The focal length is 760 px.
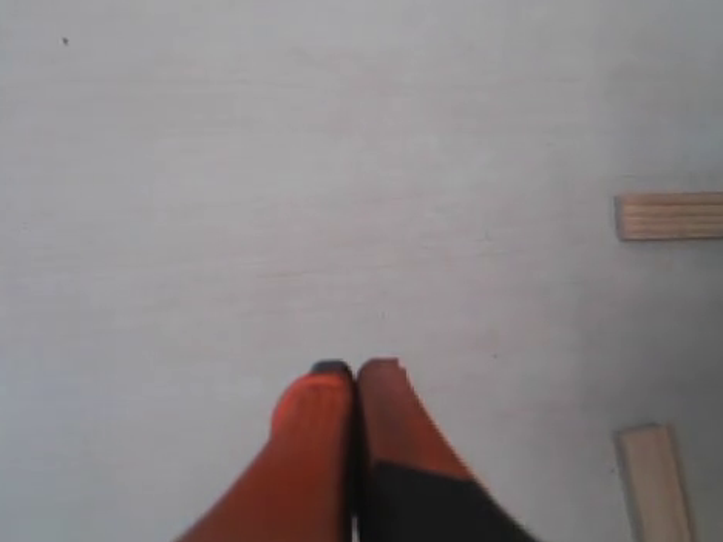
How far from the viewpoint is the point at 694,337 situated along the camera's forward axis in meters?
0.305

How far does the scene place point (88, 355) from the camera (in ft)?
0.852

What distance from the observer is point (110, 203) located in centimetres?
26.5

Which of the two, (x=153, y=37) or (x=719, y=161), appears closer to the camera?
(x=153, y=37)

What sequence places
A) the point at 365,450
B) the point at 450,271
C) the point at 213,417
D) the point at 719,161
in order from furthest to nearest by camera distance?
the point at 719,161 → the point at 450,271 → the point at 213,417 → the point at 365,450

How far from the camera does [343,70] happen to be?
0.942 feet

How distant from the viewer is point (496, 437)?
0.939ft

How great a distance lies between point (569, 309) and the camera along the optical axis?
29.7 cm

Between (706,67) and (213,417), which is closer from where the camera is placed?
(213,417)

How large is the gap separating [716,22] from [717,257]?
0.333 ft

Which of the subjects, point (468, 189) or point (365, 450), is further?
point (468, 189)

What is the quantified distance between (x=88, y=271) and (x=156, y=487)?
0.076 metres

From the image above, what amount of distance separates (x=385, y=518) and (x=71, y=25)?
245 mm

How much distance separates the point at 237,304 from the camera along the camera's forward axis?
27.1 centimetres

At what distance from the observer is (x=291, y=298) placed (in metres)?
0.275

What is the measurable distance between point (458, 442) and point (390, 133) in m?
0.117

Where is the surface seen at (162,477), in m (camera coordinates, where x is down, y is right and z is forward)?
(0.069, -0.067, 0.261)

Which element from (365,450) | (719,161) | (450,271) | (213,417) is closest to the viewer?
(365,450)

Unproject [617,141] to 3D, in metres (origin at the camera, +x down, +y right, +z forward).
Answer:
(-0.053, 0.104, 0.308)

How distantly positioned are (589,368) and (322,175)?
126 mm

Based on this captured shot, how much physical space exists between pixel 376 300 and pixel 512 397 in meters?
0.063

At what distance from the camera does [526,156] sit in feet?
0.981

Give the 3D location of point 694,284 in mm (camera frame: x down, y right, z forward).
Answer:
(5, 132, 308)
